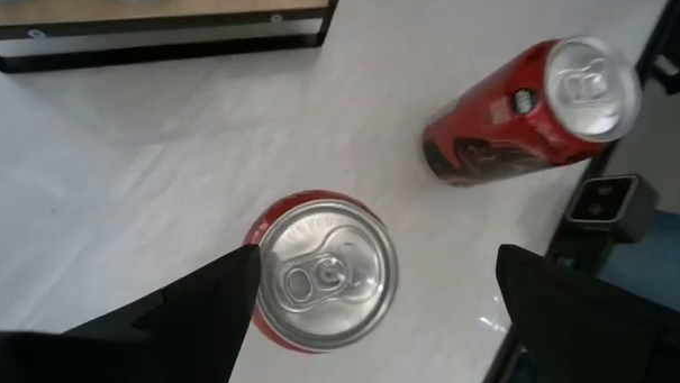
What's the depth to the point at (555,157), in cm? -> approximately 17.9 cm
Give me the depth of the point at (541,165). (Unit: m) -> approximately 0.191 m
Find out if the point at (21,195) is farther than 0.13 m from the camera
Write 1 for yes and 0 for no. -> 1
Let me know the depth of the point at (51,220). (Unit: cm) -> approximately 21.6 cm
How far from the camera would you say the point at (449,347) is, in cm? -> approximately 26.7 cm
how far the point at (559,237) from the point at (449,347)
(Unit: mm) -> approximately 129 mm
